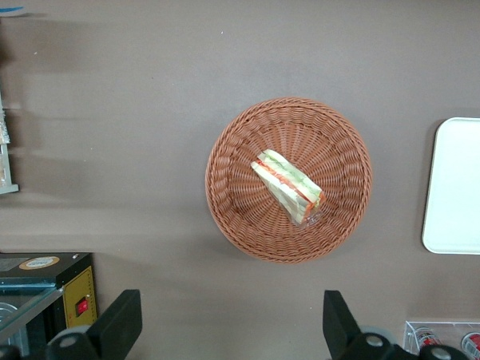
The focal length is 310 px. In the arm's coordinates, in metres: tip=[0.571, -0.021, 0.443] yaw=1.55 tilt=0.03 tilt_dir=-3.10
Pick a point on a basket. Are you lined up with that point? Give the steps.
Basket: at (240, 231)
Going straight down, the gripper lands at: (250, 192)
Offset right in the picture ≈ -0.021 m
Offset up in the picture ≈ -0.070 m
Picture right, in the arm's axes = (cos(yaw), sin(yaw)) = (cos(1.55), sin(1.55)) = (0.021, 1.000)
Picture up, in the arm's axes = (-sin(yaw), cos(yaw)) = (-1.000, 0.021)
Move = offset right · picture right + offset up · picture up = -0.021 · (0.021, 1.000) + (-0.070) · (-1.000, 0.021) = (0.070, -0.022) m
Target = tip + move = (0.571, -0.021) + (0.070, -0.022) = (0.641, -0.043) m
Distance to move = √(0.070² + (-0.022)²) = 0.073 m
Lined up (within 0.02 m)? 0.073 ≥ 0.02, so no
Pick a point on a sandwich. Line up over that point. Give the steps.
Sandwich: at (287, 187)
Going straight down, the gripper lands at: (250, 192)
Offset right in the picture ≈ 0.062 m
Offset up in the picture ≈ 0.018 m
Picture right, in the arm's axes = (cos(yaw), sin(yaw)) = (cos(1.55), sin(1.55)) = (0.021, 1.000)
Picture up, in the arm's axes = (-sin(yaw), cos(yaw)) = (-1.000, 0.021)
Move = offset right · picture right + offset up · picture up = 0.062 · (0.021, 1.000) + 0.018 · (-1.000, 0.021) = (-0.017, 0.062) m
Target = tip + move = (0.571, -0.021) + (-0.017, 0.062) = (0.554, 0.041) m
Distance to move = √((-0.017)² + 0.062²) = 0.064 m
Lined up to begin with (within 0.02 m)? 0.064 ≥ 0.02, so no
